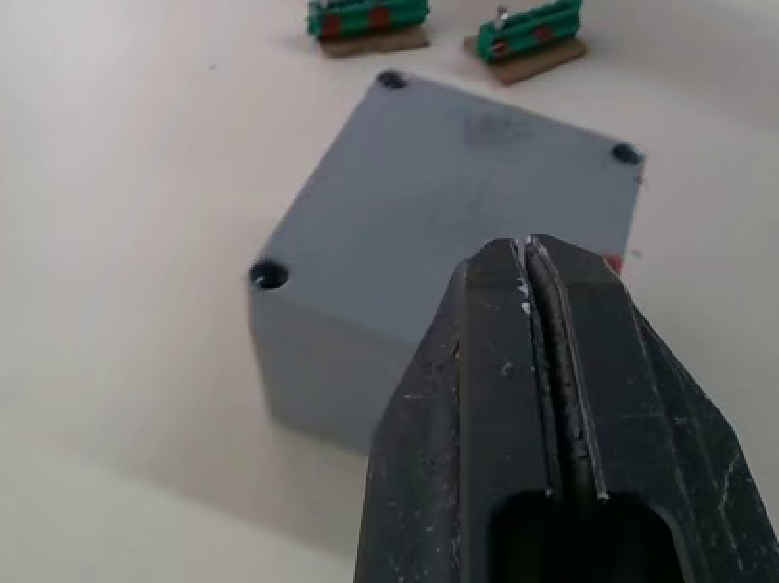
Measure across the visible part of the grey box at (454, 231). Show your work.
Physical size ~ 9.7 cm
Endpoints: (318, 434), (533, 116)
Size in pixels = sqrt((533 - 318)**2 + (434 - 116)**2) = 384 px
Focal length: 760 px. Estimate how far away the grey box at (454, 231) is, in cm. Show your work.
Distance = focal length * physical size / size in pixels = 760 * 9.7 / 384 = 19.2 cm
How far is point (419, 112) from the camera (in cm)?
19.5
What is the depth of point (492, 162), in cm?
18.6
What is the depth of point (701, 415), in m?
0.066
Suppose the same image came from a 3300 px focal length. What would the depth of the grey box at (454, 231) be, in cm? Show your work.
Distance = focal length * physical size / size in pixels = 3300 * 9.7 / 384 = 83.4 cm
